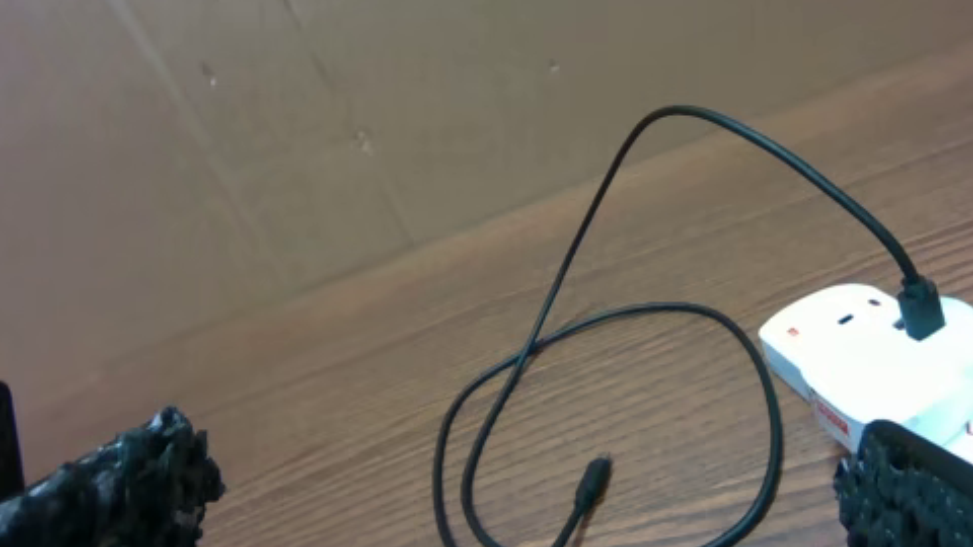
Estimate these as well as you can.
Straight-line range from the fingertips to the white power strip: 20.0 cm.
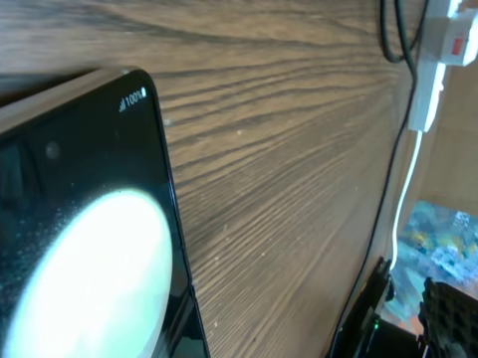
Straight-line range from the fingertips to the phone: 5.1 cm.
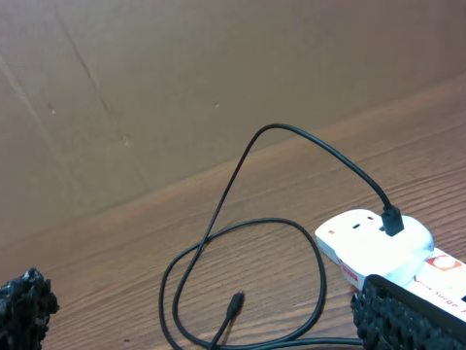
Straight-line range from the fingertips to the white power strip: 22.2 cm.
